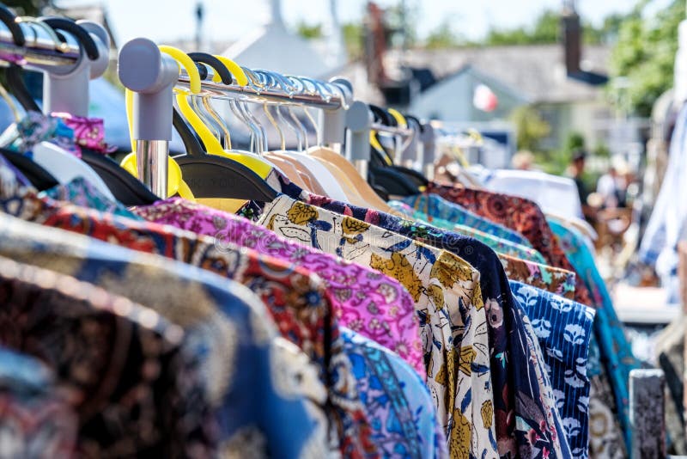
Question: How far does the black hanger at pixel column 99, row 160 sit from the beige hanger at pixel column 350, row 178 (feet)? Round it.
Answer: 3ft

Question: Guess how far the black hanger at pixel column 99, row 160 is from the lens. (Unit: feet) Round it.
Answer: 7ft.

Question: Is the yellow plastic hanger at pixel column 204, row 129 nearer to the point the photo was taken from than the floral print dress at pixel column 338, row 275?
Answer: Nope

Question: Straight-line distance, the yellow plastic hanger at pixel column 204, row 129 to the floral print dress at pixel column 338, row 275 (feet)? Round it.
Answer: ~2ft

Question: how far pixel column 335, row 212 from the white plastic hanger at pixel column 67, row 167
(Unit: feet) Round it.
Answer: About 2ft apart.

